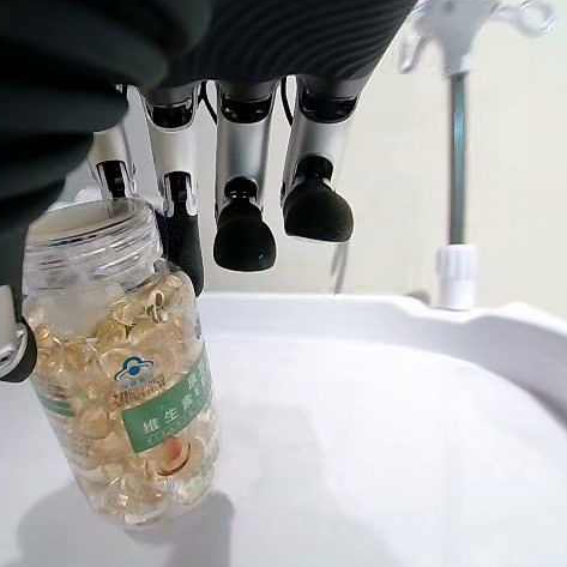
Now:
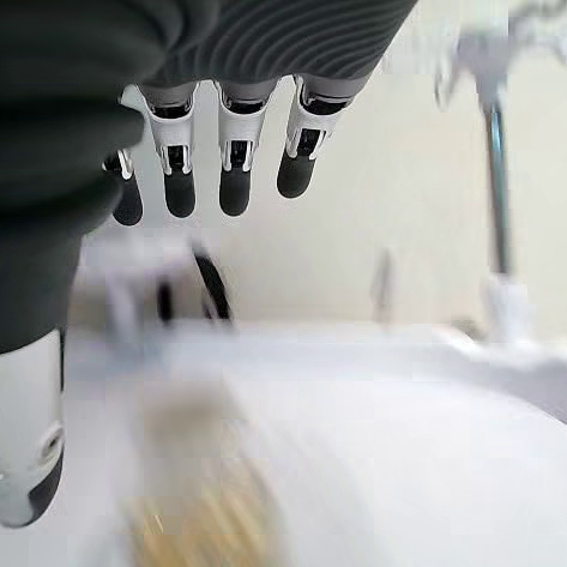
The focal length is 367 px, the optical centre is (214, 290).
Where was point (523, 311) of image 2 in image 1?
[466, 270]
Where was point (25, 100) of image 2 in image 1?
on the gripper
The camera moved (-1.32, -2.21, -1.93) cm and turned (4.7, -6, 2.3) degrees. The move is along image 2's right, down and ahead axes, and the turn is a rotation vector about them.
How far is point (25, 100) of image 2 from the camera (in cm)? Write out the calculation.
Same point in image 1: it moves with the camera, so can't triangulate
Depth by eye ≈ 4.3 cm
